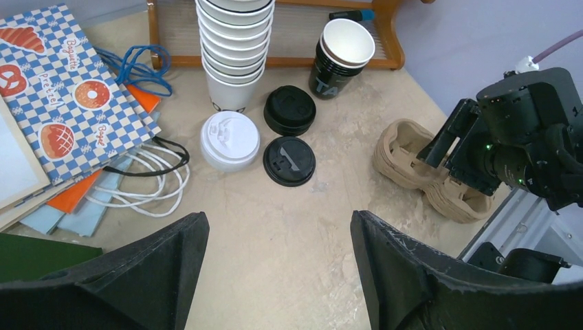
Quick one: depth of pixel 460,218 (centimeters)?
Roughly 48.6 centimeters from the viewpoint.

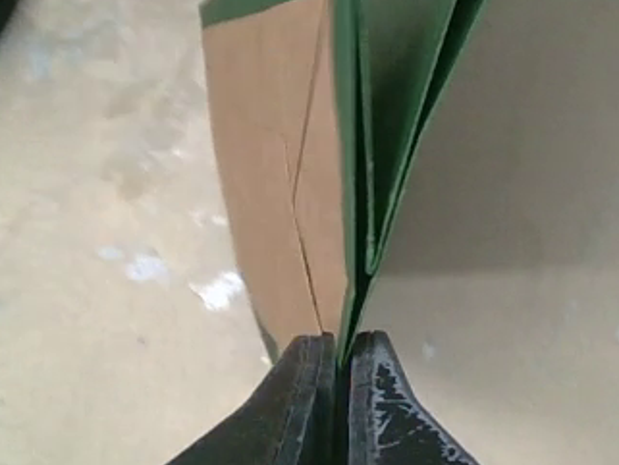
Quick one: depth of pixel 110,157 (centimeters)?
Roughly 36.6 centimeters from the viewpoint.

